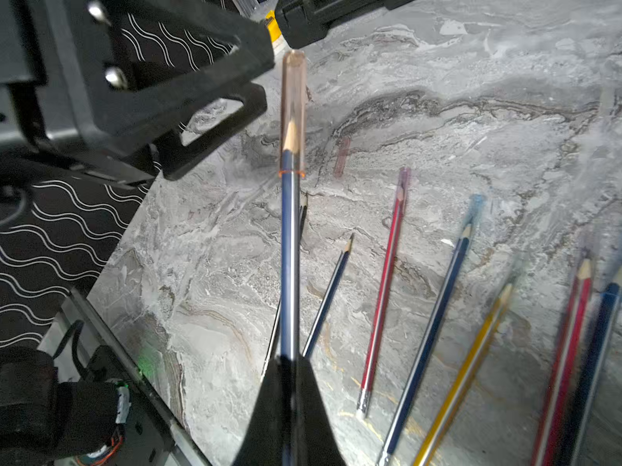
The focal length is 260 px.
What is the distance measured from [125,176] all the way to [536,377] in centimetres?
26.6

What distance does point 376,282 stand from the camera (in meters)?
0.230

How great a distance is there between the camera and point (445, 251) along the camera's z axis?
216mm

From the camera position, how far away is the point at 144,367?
1.030 ft

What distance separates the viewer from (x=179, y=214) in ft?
1.348

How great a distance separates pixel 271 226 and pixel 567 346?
256 millimetres

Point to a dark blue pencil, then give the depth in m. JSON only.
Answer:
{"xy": [289, 262], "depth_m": 0.098}

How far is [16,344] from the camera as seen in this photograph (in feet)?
1.379

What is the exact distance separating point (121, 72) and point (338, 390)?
229 mm

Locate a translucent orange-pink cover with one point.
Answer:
(294,101)

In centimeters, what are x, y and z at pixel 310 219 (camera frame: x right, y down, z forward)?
(-0.1, -1.4, 28.9)

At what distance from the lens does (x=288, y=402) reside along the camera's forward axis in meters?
0.075

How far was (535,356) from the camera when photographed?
170mm

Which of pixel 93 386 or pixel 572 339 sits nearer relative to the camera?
pixel 572 339

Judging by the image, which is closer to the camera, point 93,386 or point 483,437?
point 483,437

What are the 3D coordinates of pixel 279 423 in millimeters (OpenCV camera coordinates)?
(-8, 45, 66)

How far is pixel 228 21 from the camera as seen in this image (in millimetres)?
123

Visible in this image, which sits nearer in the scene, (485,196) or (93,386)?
(485,196)

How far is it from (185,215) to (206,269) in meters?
0.119
